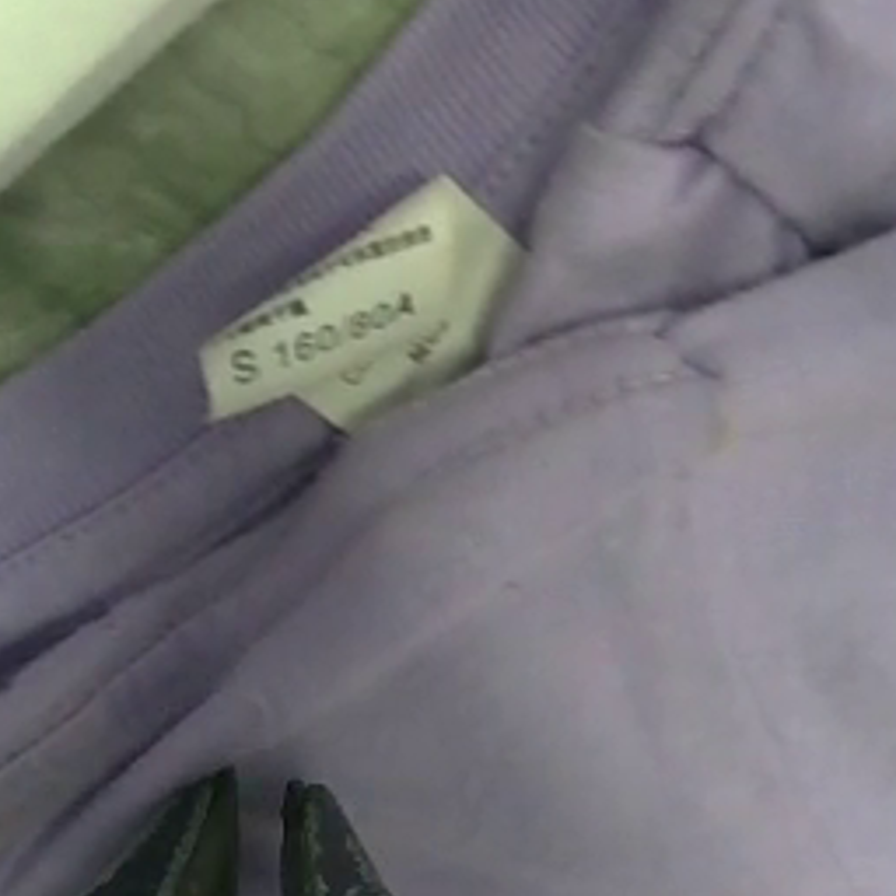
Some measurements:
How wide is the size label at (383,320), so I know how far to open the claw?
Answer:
roughly 26 mm
